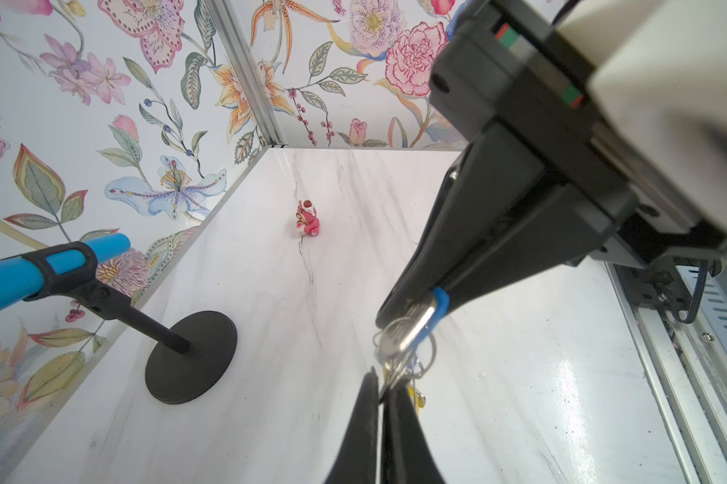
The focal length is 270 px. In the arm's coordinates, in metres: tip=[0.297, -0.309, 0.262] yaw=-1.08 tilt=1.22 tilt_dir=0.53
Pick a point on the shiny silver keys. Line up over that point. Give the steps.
Shiny silver keys: at (414, 323)
Where the gripper would land: (412, 468)
Offset right in the picture ≈ 0.014 m
Offset up in the picture ≈ 0.013 m
Picture right, in the arm's axes = (cos(yaw), sin(yaw)) = (cos(-1.08), sin(-1.08)) = (0.471, -0.882)
Picture up, in the arm's axes = (-sin(yaw), cos(yaw)) = (0.882, 0.471)
Move = offset right · picture right + offset up · picture up = 0.014 · (0.471, -0.882) + 0.013 · (0.882, 0.471) = (0.018, -0.006) m
Target = tip + move = (0.297, -0.309) + (0.018, -0.006) = (0.315, -0.315) m
Length of the move = √(0.018² + (-0.006)²) = 0.019 m
Already lined up (within 0.02 m)? 0.019 < 0.02, so yes
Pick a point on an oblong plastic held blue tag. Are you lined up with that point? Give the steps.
Oblong plastic held blue tag: at (440, 298)
Where the gripper would land: (412, 468)
Offset right in the picture ≈ 0.023 m
Offset up in the picture ≈ 0.020 m
Picture right, in the arm's axes = (cos(yaw), sin(yaw)) = (cos(-1.08), sin(-1.08)) = (0.471, -0.882)
Picture up, in the arm's axes = (-sin(yaw), cos(yaw)) = (0.882, 0.471)
Move = offset right · picture right + offset up · picture up = 0.023 · (0.471, -0.882) + 0.020 · (0.882, 0.471) = (0.028, -0.011) m
Target = tip + move = (0.297, -0.309) + (0.028, -0.011) = (0.325, -0.320) m
Length of the move = √(0.028² + (-0.011)²) = 0.030 m
Lined up (within 0.02 m)? 0.030 ≥ 0.02, so no
